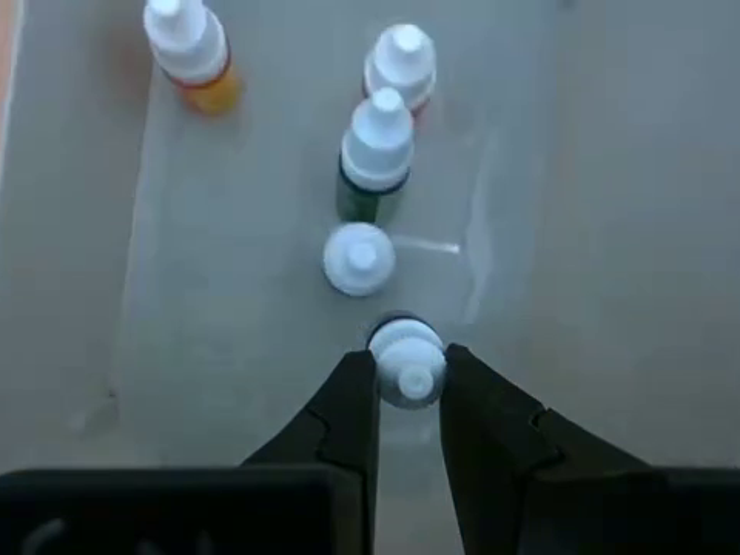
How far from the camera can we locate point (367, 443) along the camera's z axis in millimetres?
64

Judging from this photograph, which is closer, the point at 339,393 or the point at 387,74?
the point at 339,393

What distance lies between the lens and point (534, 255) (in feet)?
0.509

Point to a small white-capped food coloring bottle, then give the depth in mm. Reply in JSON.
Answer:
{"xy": [406, 358], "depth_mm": 96}

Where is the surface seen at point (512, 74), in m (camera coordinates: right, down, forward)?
(0.044, -0.063, 0.156)

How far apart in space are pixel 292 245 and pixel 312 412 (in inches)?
3.29

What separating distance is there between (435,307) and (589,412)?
5.6cm

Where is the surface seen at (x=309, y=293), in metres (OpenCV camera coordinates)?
(-0.018, 0.005, 0.150)

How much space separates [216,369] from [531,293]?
0.320 ft

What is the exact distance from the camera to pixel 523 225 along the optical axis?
15.6cm

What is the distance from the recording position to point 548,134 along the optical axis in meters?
0.156

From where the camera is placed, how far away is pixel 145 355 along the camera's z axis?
14.5cm

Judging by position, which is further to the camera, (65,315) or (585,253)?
(585,253)

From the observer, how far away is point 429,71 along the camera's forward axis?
0.120m

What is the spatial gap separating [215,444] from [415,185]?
98 mm

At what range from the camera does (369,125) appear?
0.109m

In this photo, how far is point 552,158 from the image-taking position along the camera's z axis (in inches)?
6.16

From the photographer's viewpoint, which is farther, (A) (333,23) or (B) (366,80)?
(A) (333,23)
